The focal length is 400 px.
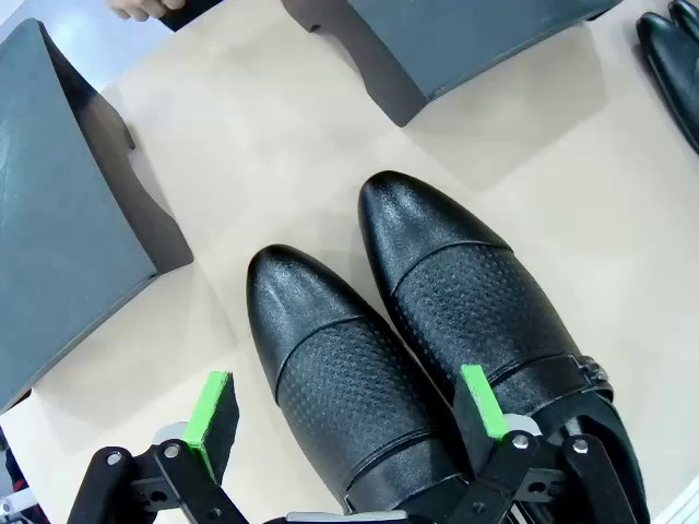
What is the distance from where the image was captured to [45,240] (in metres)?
0.20

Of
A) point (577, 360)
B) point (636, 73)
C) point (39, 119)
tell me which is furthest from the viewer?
point (636, 73)

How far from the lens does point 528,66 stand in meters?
0.26

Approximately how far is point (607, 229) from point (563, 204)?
40 mm

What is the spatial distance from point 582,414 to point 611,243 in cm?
15.7

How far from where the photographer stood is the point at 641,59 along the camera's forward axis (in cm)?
25.5

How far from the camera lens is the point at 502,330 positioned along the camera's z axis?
179 millimetres

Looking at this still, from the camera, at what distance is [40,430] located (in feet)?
0.86

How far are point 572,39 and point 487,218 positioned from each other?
0.19 m

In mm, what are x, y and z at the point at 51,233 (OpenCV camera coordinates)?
(-184, -22, 196)

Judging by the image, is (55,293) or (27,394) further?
(27,394)

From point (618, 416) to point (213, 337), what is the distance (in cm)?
24.7

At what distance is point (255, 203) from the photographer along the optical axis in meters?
0.27

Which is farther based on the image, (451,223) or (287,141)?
(287,141)

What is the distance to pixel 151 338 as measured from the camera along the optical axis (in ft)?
0.86

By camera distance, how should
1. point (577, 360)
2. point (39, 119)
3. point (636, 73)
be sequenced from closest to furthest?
point (577, 360), point (39, 119), point (636, 73)

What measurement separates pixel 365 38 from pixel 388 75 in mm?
28

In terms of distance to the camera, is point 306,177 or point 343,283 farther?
point 306,177

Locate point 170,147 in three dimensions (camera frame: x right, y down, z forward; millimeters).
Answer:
(-140, -95, 281)

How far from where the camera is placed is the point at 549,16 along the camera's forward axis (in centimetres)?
20.0

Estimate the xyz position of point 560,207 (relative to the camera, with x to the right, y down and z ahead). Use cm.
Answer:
(14.9, -4.2, 24.8)

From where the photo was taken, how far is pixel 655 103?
24.9 cm

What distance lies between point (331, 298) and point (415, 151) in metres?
0.12
